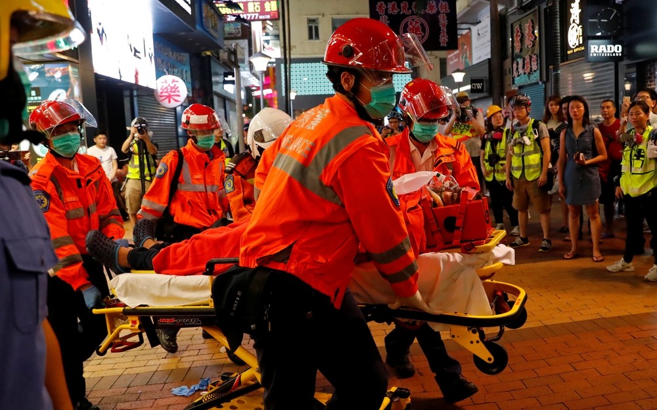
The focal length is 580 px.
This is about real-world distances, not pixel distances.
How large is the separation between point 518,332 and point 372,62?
11.1 ft

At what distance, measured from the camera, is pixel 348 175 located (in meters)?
2.29

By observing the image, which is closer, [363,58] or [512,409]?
[363,58]

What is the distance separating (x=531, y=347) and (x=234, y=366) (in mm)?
2398

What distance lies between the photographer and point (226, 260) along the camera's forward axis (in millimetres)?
3111

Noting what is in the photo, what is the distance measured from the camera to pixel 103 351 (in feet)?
11.6

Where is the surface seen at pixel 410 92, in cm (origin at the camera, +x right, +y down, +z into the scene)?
(63, -86, 445)

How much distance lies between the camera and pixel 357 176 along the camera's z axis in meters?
2.29

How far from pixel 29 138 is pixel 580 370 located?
13.3 feet

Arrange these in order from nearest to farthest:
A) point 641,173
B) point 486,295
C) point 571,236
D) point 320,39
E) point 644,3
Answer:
point 486,295
point 641,173
point 571,236
point 644,3
point 320,39

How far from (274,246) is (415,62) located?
2015 mm

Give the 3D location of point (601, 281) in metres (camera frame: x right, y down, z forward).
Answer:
(3.04, 0.85, 6.49)

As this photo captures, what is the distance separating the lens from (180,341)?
5453 mm

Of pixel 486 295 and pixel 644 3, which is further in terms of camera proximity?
pixel 644 3

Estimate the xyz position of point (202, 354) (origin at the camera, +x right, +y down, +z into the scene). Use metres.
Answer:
(-1.09, 1.30, 5.05)

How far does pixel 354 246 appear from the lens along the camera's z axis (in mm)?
2439

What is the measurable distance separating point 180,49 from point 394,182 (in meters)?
18.6

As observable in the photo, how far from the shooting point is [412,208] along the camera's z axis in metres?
3.16

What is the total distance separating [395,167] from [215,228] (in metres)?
1.46

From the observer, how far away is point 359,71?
2588 mm

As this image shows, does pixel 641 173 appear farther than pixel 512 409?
Yes

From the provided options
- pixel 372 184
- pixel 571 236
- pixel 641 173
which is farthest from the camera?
pixel 571 236

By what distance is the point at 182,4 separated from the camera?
16.0m
